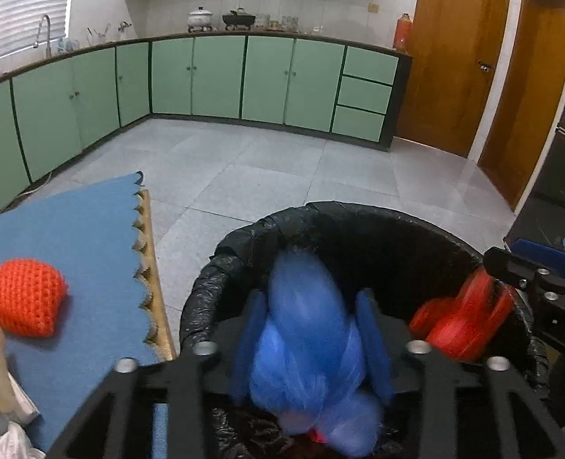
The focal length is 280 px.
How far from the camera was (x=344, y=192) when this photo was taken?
4.566ft

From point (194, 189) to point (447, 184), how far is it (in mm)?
1598

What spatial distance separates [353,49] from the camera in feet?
4.995

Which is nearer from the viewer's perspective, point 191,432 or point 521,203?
point 191,432

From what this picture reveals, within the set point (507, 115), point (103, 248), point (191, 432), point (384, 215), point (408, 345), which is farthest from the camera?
point (507, 115)

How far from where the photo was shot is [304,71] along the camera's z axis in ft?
5.600

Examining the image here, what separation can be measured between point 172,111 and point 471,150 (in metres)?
2.838

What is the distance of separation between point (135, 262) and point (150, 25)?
313.9cm

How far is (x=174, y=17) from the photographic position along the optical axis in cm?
199.7

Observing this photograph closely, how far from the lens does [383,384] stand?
70mm

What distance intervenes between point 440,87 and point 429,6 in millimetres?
778

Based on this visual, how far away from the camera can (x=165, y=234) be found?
1.042 meters

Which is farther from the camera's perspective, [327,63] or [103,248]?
[327,63]

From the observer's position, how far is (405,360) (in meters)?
0.071

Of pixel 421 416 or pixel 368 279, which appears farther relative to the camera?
pixel 368 279

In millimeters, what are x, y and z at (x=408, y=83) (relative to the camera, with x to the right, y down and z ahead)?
(1079, -1283, 1971)

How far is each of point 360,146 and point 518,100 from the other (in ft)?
5.116

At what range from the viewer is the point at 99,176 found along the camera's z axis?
1.363 meters

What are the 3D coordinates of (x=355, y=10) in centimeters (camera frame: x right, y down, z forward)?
(55.6, -184.3, 170.4)

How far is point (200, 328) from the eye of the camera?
0.586 feet

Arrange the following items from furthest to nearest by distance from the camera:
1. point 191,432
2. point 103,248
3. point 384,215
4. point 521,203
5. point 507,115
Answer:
1. point 507,115
2. point 521,203
3. point 384,215
4. point 103,248
5. point 191,432

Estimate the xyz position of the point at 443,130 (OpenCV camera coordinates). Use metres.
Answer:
(1.478, -0.927, 2.122)

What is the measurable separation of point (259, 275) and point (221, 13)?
8.876 ft
